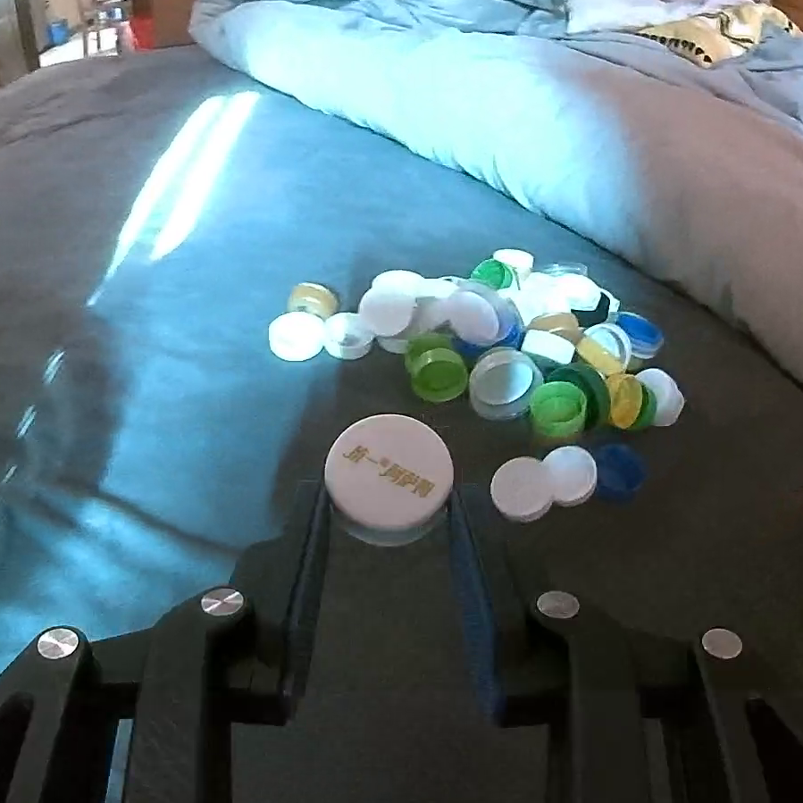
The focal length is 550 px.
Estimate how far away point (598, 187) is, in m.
0.409
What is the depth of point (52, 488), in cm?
23.7
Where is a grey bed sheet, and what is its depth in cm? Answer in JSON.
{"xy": [106, 431], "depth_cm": 26.9}
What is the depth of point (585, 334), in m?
0.298
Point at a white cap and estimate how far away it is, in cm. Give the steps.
Position in the image: (389, 467)
Endpoints: (340, 510), (443, 442)
Size in pixels = √((443 - 340)² + (510 - 442)²) = 123 px
Physical size ≈ 2.8 cm
Distance = focal length · physical size / size in pixels = 550 · 2.8 / 123 = 12.5 cm
